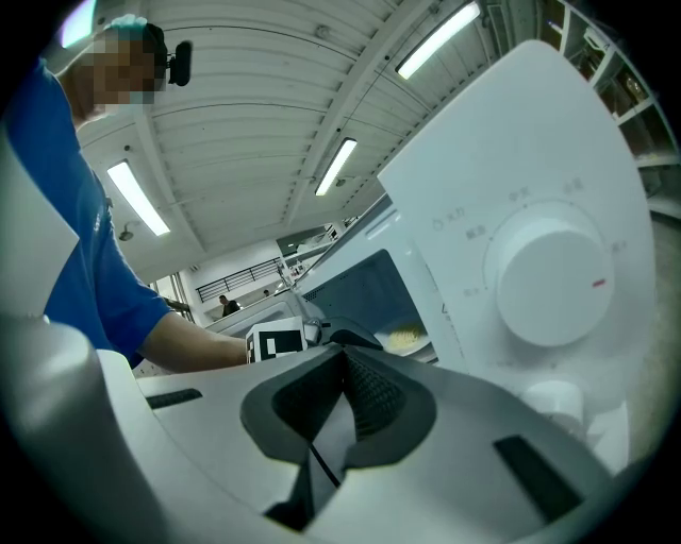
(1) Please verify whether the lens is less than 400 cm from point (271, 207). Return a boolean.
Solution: True
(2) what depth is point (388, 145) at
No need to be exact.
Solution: Approx. 253 cm
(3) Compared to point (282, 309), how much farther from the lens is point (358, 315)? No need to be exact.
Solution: Approx. 9 cm
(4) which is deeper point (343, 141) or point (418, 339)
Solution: Point (343, 141)
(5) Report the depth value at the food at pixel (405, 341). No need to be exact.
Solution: Approx. 25 cm
